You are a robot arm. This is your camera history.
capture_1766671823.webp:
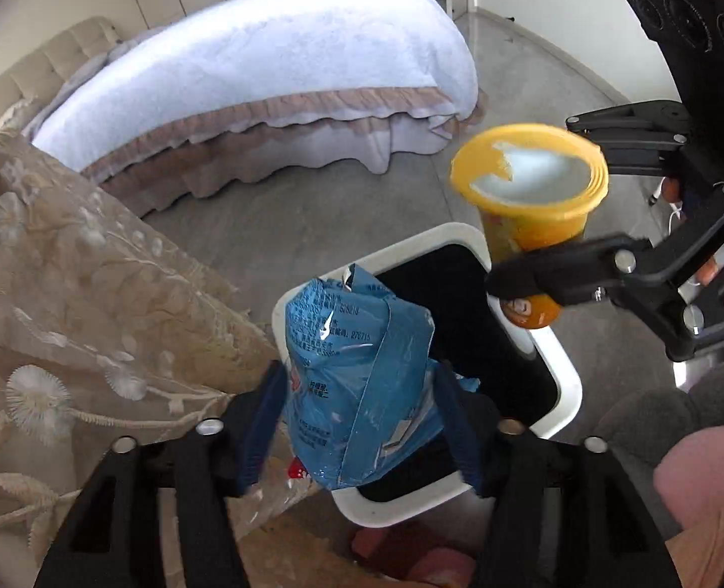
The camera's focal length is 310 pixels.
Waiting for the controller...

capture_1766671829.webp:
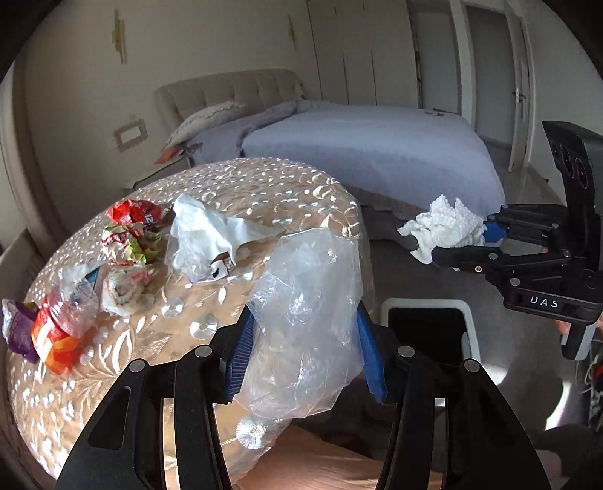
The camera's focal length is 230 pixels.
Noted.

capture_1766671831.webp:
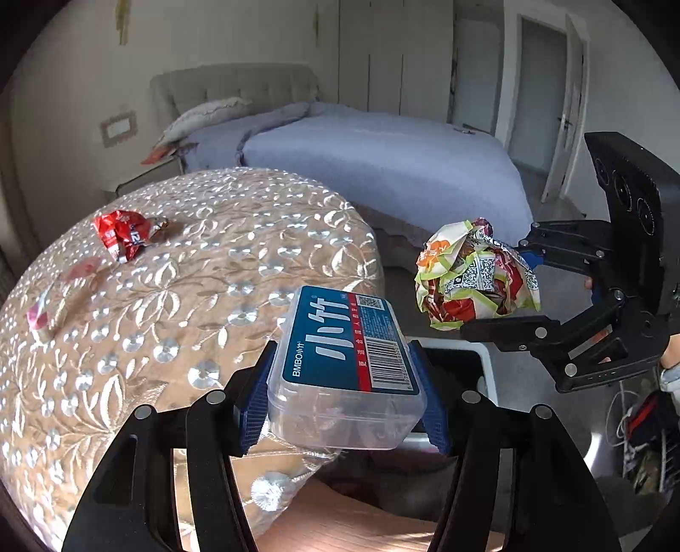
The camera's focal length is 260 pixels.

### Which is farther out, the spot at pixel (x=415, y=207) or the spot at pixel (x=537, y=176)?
Probably the spot at pixel (x=537, y=176).

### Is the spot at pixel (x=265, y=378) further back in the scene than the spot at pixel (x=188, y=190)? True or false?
False

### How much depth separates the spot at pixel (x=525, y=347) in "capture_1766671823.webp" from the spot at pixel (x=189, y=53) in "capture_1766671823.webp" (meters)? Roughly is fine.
Around 0.19 m, I think.

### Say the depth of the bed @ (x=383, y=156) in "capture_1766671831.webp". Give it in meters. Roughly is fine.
I'd say 0.82 m.

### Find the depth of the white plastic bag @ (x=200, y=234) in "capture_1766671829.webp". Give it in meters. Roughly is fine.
It's about 0.20 m away.

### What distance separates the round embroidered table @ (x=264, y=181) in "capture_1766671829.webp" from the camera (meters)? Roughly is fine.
I'd say 0.39 m.

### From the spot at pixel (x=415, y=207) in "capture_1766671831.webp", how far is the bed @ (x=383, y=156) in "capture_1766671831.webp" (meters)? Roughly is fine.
Around 0.21 m.

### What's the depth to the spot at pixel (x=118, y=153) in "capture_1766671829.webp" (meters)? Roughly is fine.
1.20 m or so.

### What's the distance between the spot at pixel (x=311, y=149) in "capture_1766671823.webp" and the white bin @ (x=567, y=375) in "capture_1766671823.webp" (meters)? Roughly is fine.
That's roughly 0.69 m.

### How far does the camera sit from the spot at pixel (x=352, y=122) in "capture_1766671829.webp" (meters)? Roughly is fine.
Maybe 1.07 m.

